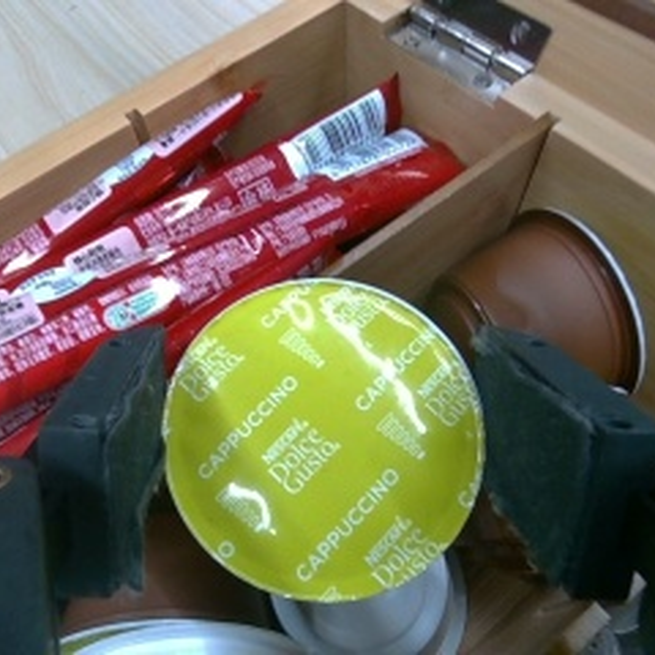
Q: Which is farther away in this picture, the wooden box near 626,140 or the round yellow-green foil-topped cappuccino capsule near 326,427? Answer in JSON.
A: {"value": "wooden box"}
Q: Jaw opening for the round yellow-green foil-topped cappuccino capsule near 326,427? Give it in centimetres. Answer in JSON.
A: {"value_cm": 4.4}
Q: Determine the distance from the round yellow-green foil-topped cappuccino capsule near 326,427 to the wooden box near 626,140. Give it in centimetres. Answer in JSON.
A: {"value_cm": 9.8}
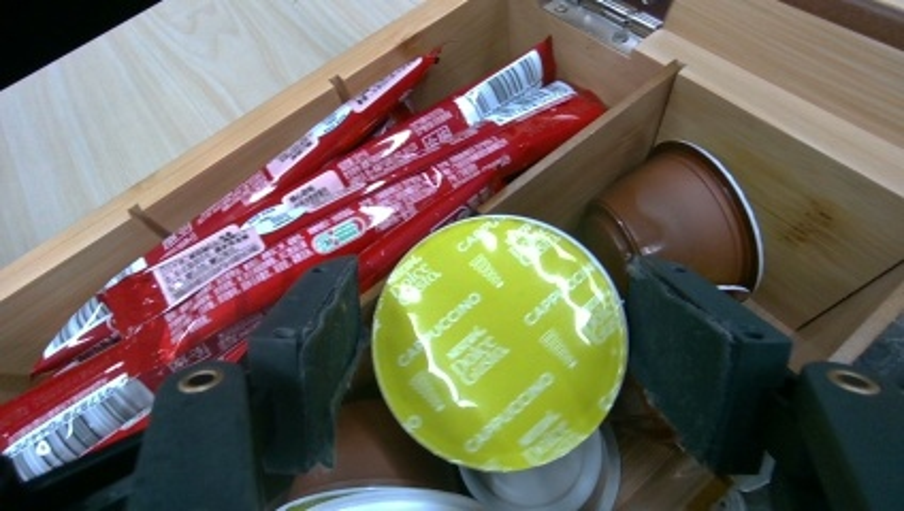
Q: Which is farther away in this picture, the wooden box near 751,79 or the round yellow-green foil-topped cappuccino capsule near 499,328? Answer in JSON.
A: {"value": "wooden box"}
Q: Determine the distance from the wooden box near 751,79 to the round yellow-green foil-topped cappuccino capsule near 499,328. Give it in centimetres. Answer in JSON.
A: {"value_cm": 9.6}
